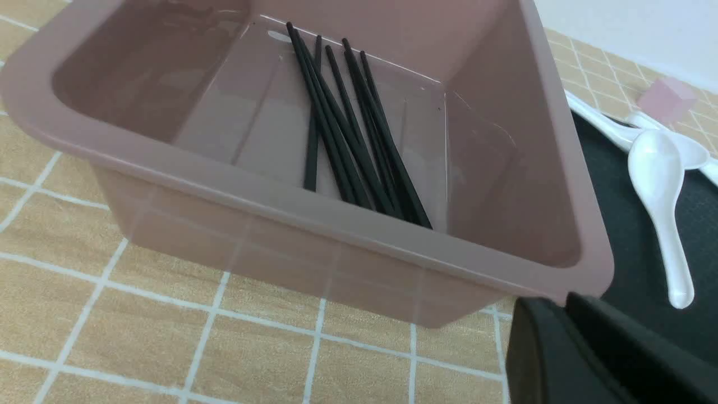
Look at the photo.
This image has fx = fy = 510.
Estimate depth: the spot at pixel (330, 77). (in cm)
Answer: 37.9
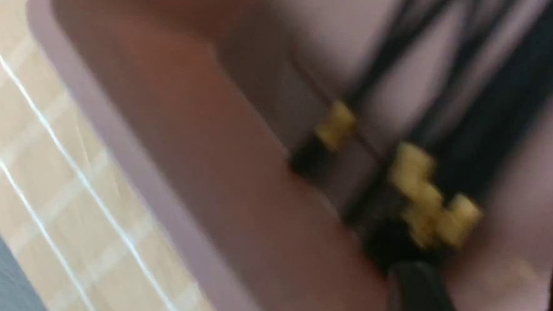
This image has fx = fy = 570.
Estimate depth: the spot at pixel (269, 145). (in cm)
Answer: 28.4
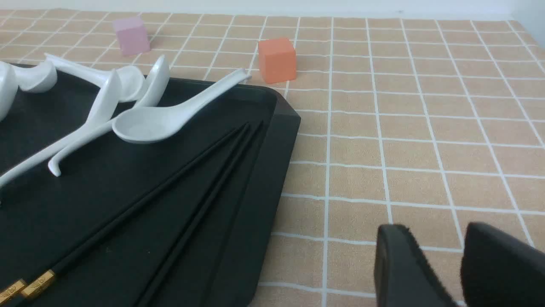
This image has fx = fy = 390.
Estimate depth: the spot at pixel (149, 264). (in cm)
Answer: 26.4
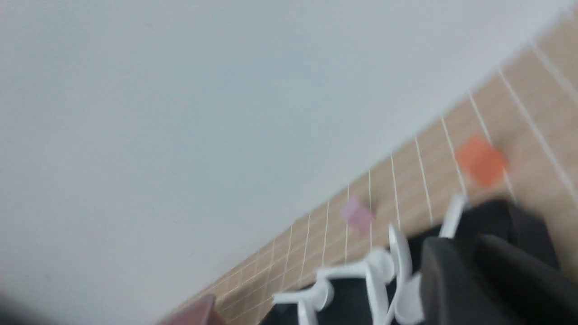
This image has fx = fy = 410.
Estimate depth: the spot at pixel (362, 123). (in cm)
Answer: 64.2
